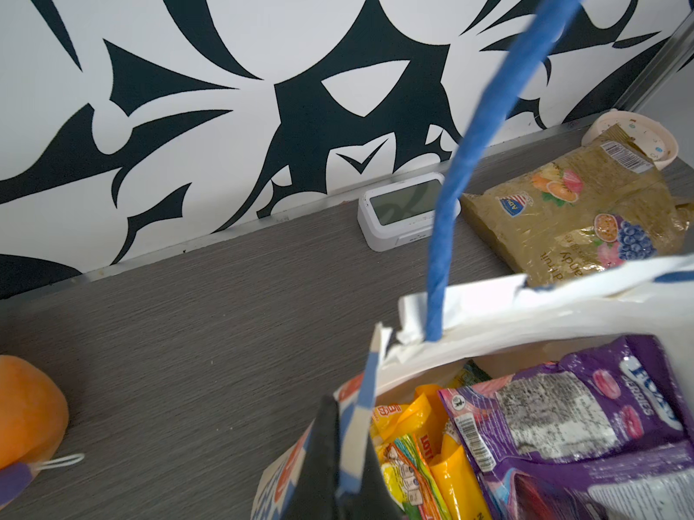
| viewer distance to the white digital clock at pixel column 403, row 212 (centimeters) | 41 |
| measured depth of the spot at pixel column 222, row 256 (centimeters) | 41 |
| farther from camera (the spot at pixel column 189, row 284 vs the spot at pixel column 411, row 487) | spot at pixel column 189, row 284 |
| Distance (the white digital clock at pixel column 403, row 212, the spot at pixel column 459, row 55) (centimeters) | 21 |
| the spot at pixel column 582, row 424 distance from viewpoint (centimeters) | 18 |
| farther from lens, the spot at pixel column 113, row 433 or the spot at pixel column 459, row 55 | spot at pixel column 459, row 55 |
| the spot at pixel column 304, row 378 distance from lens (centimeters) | 34 |
